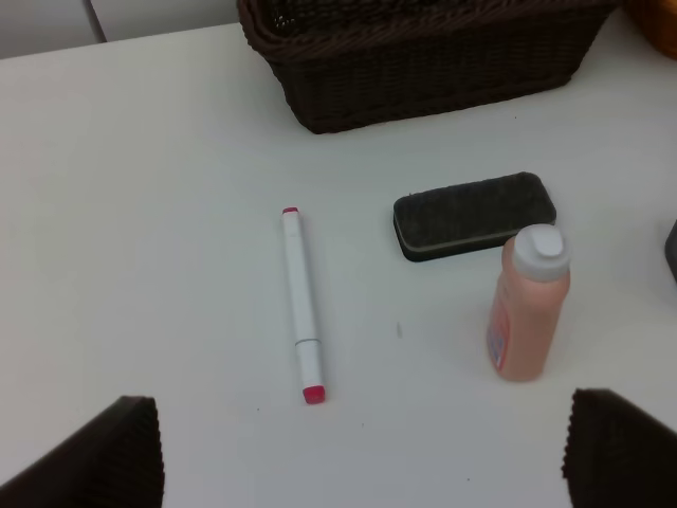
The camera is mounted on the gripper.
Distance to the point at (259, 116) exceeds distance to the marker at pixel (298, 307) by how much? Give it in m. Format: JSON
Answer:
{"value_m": 0.138}
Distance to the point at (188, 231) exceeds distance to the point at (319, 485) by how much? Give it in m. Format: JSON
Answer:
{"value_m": 0.121}
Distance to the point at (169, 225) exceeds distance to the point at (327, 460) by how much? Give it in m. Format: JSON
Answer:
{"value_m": 0.117}
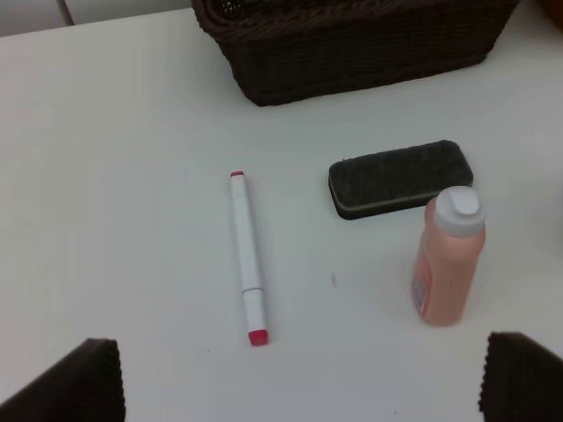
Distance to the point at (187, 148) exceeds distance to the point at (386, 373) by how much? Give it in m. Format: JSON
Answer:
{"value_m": 0.137}
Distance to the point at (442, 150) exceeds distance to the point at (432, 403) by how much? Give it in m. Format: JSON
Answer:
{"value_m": 0.105}
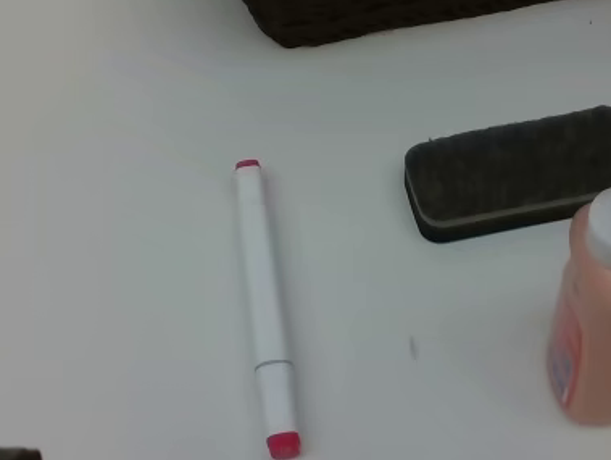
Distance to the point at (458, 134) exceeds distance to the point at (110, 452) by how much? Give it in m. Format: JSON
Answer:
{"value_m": 0.071}
